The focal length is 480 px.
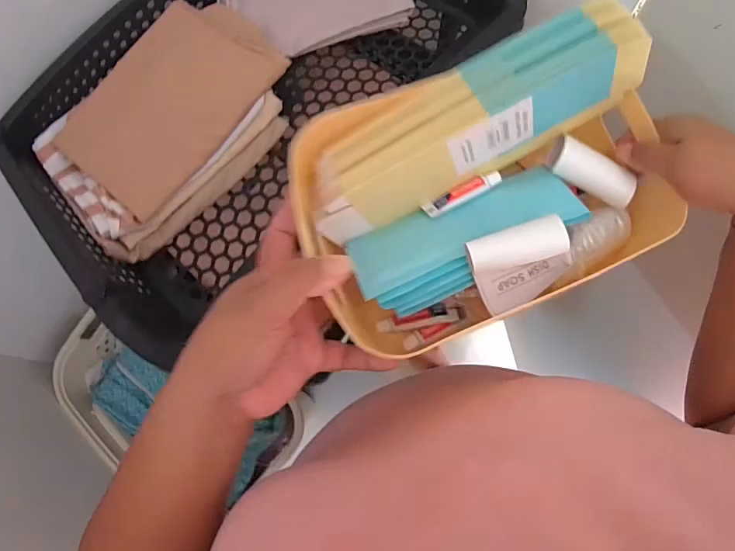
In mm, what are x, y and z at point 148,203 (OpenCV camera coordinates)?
(-215, -66, 430)

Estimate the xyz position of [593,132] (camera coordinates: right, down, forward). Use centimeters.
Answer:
(17.3, -10.8, 32.5)

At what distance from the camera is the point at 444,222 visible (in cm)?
31.6

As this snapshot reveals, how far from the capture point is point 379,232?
1.089 feet

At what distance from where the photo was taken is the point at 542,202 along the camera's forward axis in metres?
0.312

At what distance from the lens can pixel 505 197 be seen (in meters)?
0.317

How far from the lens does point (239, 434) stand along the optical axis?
26.7 cm

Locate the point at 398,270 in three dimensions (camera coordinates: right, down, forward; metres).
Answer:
(0.020, -0.003, 0.305)

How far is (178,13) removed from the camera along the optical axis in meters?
0.461

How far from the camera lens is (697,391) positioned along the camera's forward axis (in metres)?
0.313

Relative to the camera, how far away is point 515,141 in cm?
30.1

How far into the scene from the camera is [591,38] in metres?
0.248
